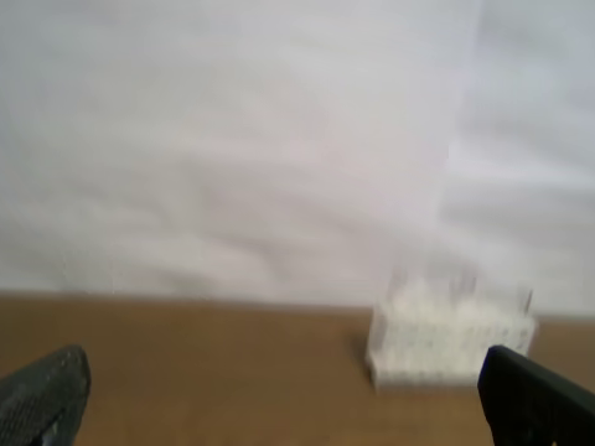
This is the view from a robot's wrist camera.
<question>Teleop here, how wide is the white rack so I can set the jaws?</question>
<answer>7.5 inches</answer>
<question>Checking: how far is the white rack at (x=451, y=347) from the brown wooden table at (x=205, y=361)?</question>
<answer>11.6 inches</answer>
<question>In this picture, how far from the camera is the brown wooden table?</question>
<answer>19.5 inches</answer>
